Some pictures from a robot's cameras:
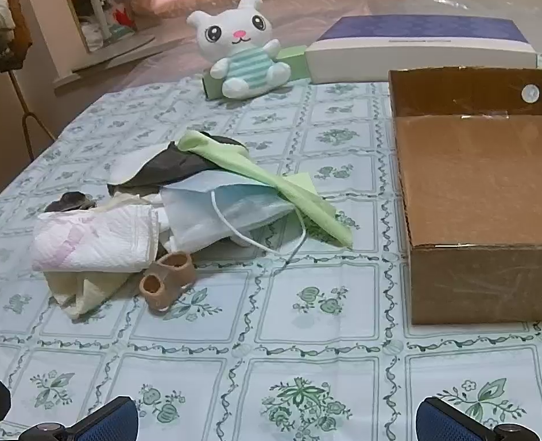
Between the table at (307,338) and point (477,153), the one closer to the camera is the table at (307,338).
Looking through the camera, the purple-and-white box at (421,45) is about 58.0 cm away.
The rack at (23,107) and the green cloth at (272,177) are 158.1 cm apart.
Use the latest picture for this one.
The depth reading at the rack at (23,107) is 150.1 cm.
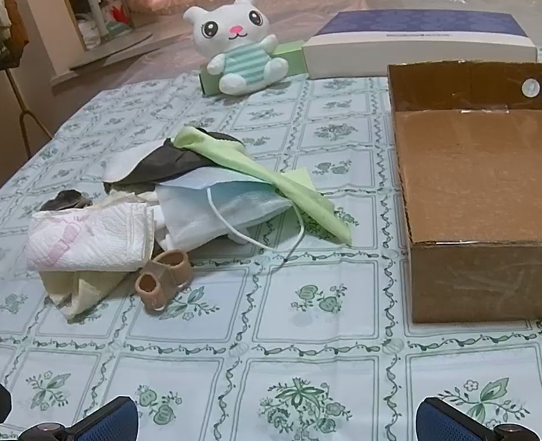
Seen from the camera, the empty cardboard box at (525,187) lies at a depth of 34.1 cm.
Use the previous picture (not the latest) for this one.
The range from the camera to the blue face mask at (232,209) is 33.3 cm.
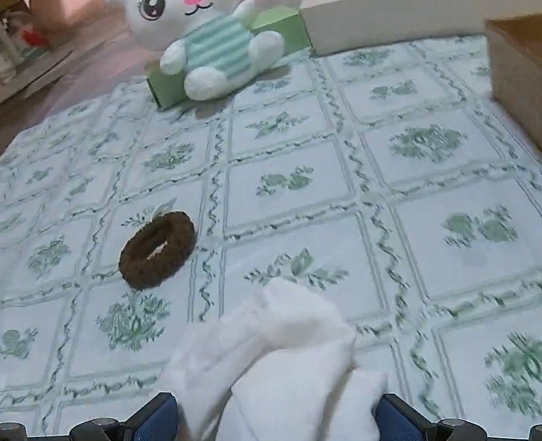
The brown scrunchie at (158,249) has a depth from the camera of 27.7 cm.
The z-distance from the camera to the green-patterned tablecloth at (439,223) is 21.6 cm.
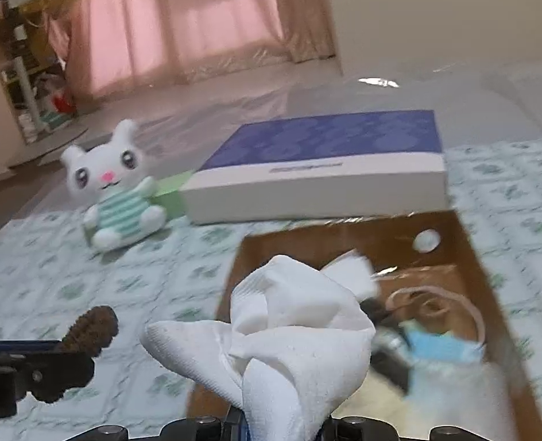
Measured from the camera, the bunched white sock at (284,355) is 11.8 cm away.
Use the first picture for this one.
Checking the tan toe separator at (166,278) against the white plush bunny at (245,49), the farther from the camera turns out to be the white plush bunny.
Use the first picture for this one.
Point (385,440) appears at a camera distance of 20.3 cm.
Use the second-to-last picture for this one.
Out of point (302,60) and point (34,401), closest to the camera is point (34,401).
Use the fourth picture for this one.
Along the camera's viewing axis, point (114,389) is 36.4 cm out.
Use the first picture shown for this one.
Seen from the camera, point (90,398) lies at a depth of 27.0 cm.
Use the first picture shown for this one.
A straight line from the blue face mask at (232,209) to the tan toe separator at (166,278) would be 7.3 cm long.
